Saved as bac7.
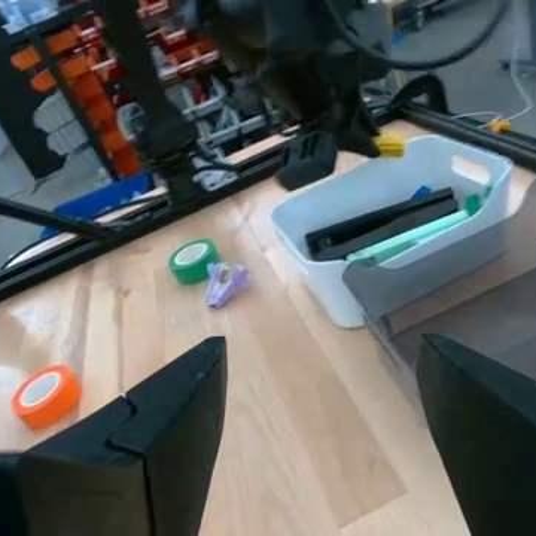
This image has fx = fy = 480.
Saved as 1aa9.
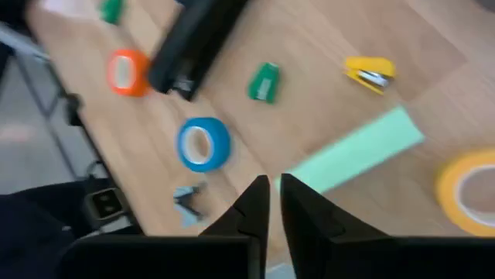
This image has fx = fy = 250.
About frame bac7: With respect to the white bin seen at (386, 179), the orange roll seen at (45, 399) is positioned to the left in the frame.
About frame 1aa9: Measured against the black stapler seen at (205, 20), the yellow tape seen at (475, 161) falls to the right in the image.
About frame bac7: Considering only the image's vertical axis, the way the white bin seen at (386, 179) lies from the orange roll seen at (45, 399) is up.
